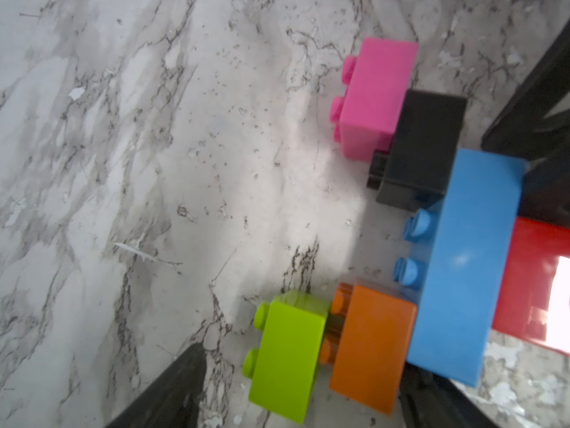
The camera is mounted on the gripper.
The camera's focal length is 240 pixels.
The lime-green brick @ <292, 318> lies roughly 24 mm from the fingertips.
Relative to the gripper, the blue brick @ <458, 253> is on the right.
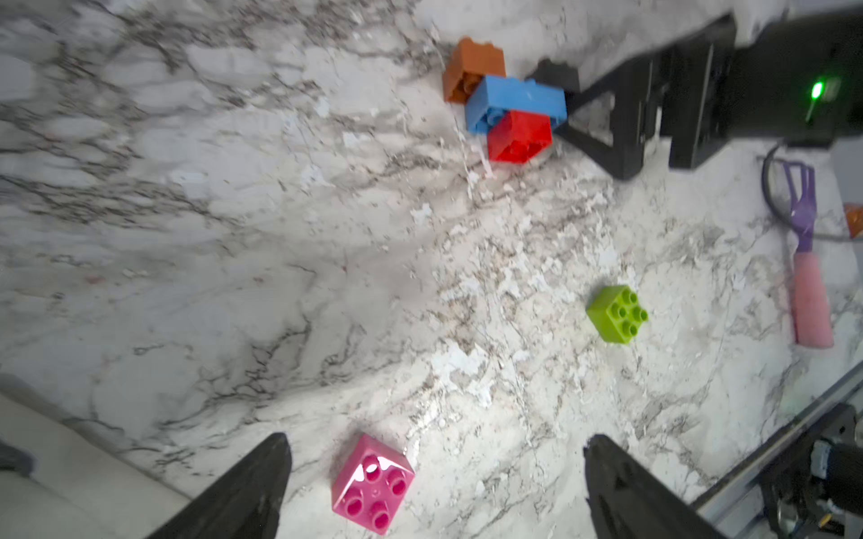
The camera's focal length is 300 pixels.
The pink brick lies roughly 81 mm from the fingertips.
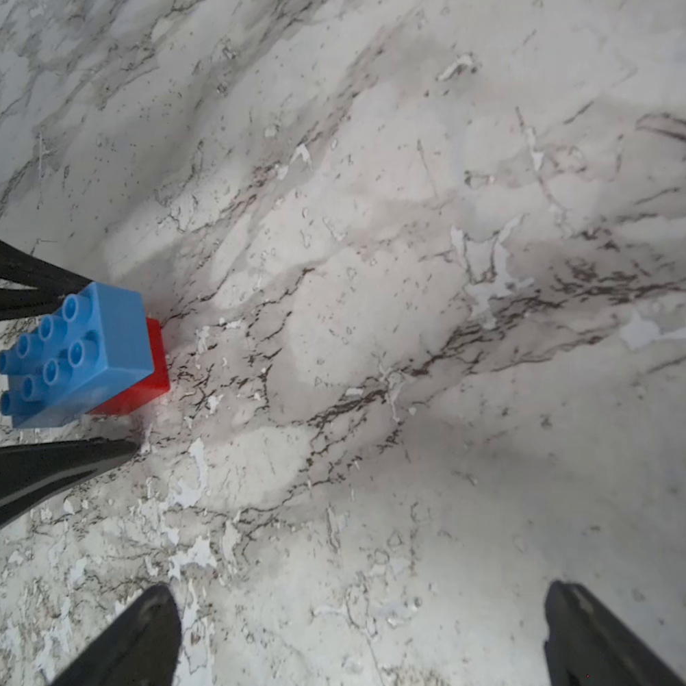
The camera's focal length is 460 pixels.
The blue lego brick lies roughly 128 mm from the fingertips.
